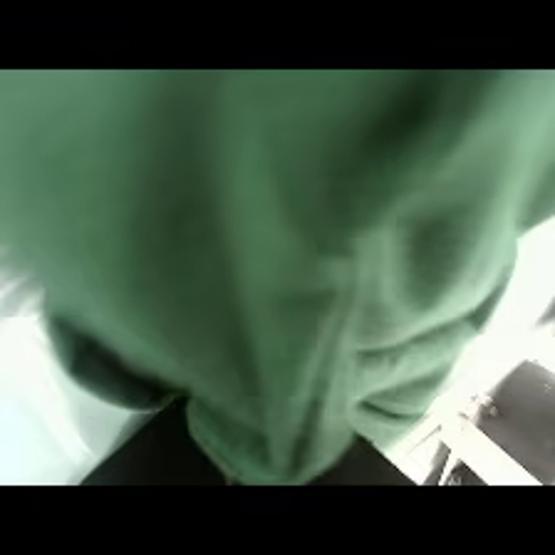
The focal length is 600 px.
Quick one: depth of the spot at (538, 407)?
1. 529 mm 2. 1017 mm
1. 529 mm
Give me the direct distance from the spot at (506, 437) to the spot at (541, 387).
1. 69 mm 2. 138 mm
1. 69 mm
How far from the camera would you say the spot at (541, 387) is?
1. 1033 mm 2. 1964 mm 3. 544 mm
3. 544 mm
